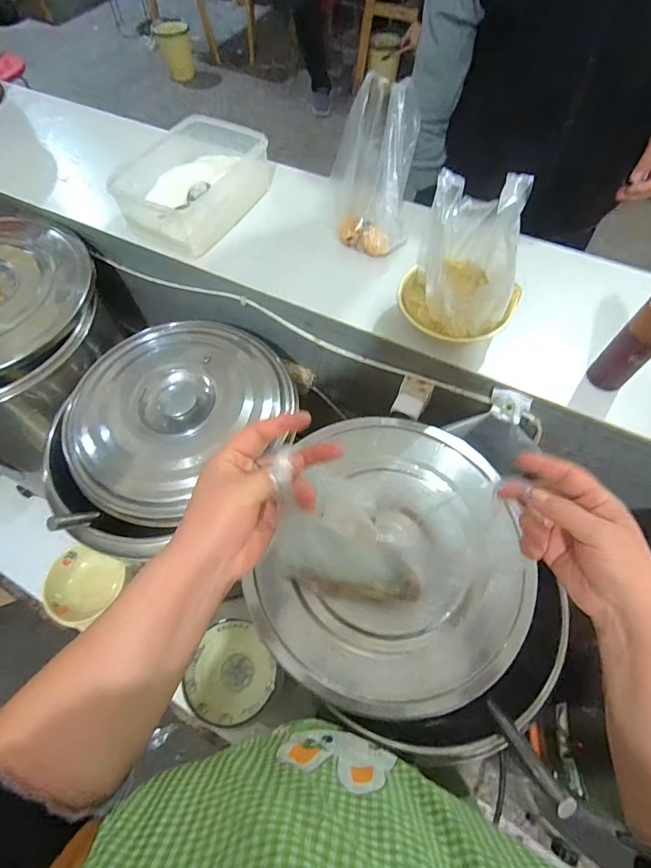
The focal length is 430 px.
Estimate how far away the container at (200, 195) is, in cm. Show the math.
Edges: (140, 235), (248, 128)
Physical size ≈ 27.0 cm
Size in pixels = √((248 − 140)² + (235 − 128)²) = 152 px
Depth = focal length × physical size / size in pixels = 430 × 27.0 / 152 = 76.4 cm
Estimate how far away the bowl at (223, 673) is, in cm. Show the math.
Edges: (229, 618), (229, 728)
Physical size ≈ 20.6 cm
Size in pixels = 728 − 618 = 110 px
Depth = focal length × physical size / size in pixels = 430 × 20.6 / 110 = 80.5 cm
